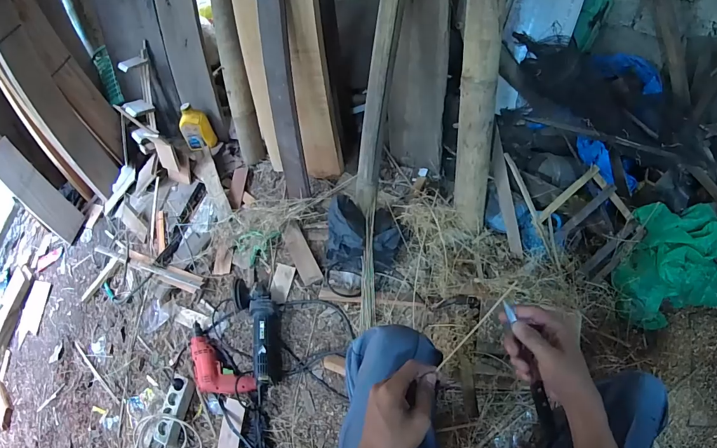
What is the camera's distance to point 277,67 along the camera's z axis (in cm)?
91.5

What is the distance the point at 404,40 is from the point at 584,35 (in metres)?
0.660

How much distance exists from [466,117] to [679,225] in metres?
0.578

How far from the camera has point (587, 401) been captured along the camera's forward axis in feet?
1.078

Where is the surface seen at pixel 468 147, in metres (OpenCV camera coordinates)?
(0.252, -0.180, 0.873)

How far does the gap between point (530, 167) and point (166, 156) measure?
48.46 inches

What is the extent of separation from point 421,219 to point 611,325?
22.03 inches

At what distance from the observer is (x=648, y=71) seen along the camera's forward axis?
3.465 ft

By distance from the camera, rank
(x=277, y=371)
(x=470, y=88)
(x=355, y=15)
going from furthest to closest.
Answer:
1. (x=355, y=15)
2. (x=277, y=371)
3. (x=470, y=88)

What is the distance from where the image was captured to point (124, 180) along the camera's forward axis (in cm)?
135.7

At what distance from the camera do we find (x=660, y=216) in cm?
74.7

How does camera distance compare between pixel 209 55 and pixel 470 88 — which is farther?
pixel 209 55

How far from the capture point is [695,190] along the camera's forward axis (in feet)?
2.818

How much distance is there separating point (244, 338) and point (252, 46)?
2.500ft

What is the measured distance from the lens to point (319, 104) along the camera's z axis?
1.059m

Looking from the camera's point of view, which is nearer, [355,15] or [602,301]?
[602,301]

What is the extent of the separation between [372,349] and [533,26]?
104.1 centimetres

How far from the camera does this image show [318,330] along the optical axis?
0.982 meters

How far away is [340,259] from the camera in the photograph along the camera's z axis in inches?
41.02

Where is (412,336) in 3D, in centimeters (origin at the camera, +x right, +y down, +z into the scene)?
(6.7, 14.7, 49.6)

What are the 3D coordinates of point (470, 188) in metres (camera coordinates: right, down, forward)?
(0.275, -0.088, 0.934)

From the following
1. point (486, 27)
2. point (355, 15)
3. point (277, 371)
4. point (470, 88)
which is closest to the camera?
point (486, 27)
